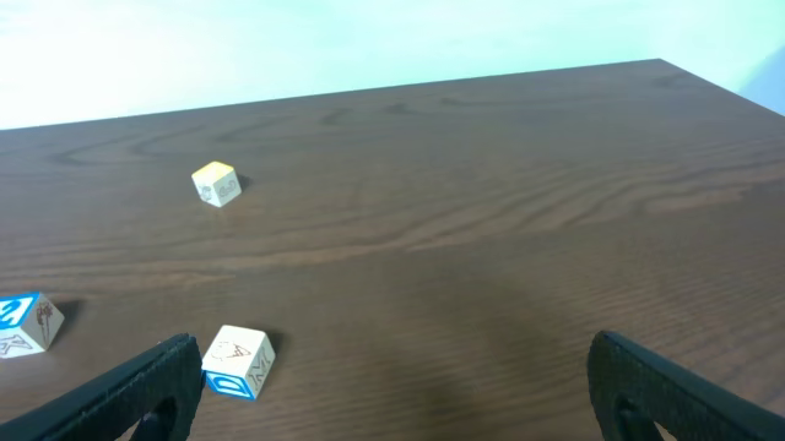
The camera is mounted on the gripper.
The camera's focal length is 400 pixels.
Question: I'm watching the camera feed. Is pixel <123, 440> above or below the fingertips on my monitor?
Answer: below

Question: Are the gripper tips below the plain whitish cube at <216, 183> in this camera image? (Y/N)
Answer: Y

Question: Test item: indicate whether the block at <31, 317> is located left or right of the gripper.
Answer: left

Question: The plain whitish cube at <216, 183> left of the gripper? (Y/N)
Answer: Y

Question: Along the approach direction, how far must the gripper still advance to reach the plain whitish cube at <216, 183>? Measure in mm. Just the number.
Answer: 286

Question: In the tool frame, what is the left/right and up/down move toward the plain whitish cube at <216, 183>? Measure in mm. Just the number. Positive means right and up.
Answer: -167, -55

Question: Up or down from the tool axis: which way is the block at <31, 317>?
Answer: down

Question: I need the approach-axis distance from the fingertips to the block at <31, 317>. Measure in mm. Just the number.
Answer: 140

